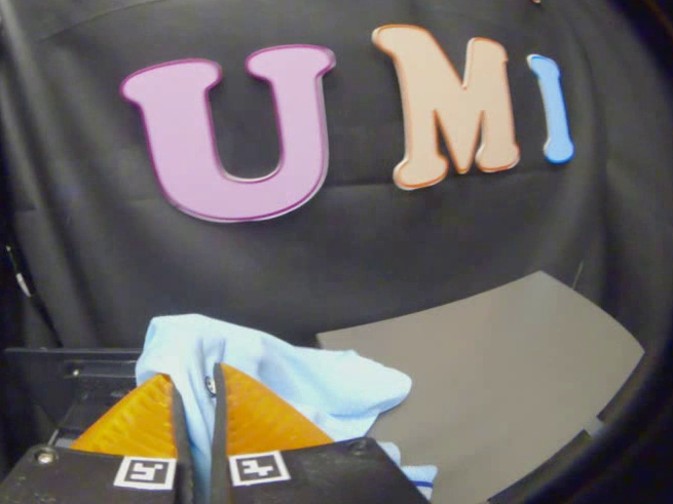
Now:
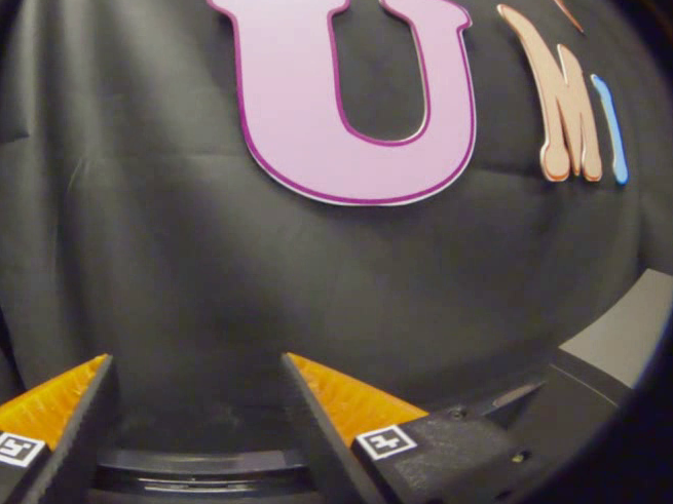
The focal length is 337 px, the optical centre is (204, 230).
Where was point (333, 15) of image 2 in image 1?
[208, 91]
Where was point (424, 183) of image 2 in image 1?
[286, 202]
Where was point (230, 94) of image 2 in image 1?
[149, 161]
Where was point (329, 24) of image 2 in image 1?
[205, 98]
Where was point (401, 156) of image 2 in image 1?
[266, 187]
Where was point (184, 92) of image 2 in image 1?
[121, 163]
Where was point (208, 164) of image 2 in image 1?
[143, 206]
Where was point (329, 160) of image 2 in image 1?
[216, 196]
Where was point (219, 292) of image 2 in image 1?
[165, 277]
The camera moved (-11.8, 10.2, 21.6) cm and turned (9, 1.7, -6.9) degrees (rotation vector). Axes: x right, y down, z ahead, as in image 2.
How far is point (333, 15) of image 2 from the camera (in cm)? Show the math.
Match in image 1: (208, 91)
Lens distortion: too large to triangulate
Estimated depth ≈ 26.3 cm
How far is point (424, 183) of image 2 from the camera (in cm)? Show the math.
Match in image 1: (286, 202)
Lens distortion: too large to triangulate
Estimated depth ≈ 29.6 cm
